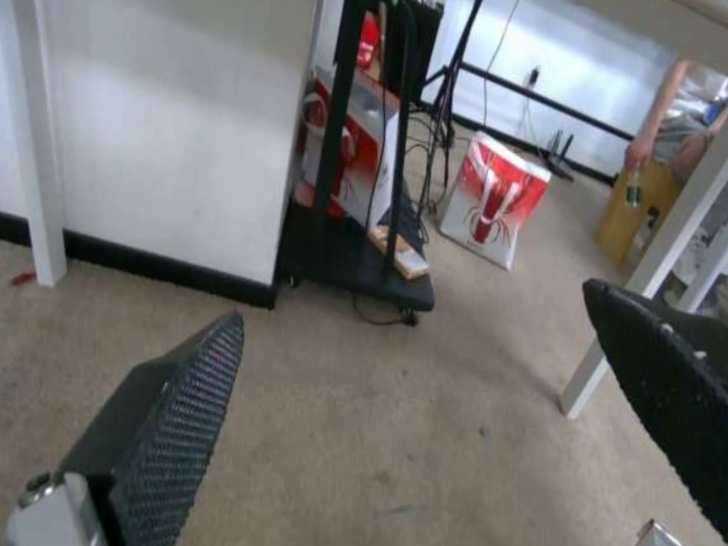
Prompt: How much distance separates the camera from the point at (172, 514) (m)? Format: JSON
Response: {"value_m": 0.083}

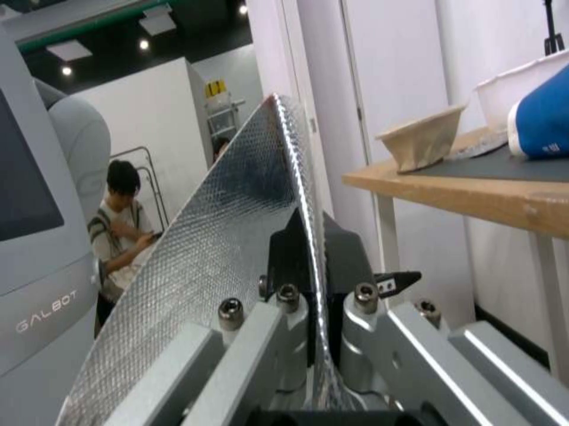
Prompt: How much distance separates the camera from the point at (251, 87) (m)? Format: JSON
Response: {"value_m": 4.959}

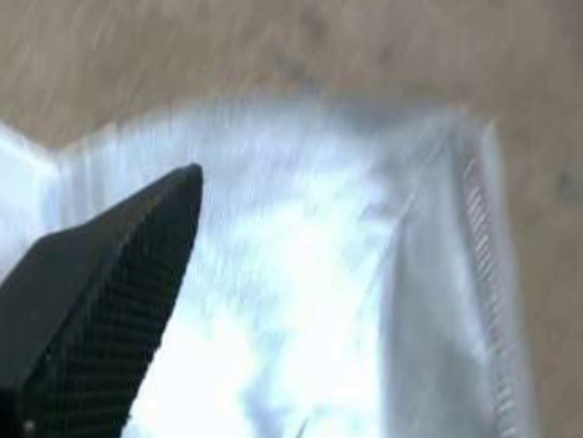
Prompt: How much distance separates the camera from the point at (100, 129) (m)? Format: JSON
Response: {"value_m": 0.447}

